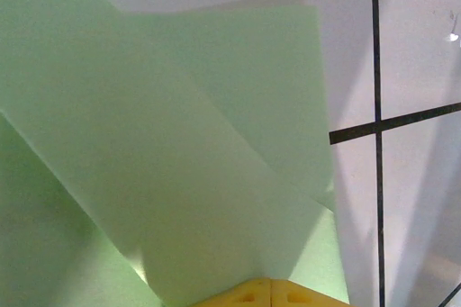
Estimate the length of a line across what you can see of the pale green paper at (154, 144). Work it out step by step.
Real span ≈ 4.1 cm
Edges: (105, 233), (203, 57)
Span in the image = √((203 - 105)² + (233 - 57)²) = 201 px
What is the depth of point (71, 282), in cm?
6.4
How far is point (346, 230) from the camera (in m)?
0.12
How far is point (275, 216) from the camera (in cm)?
9.6
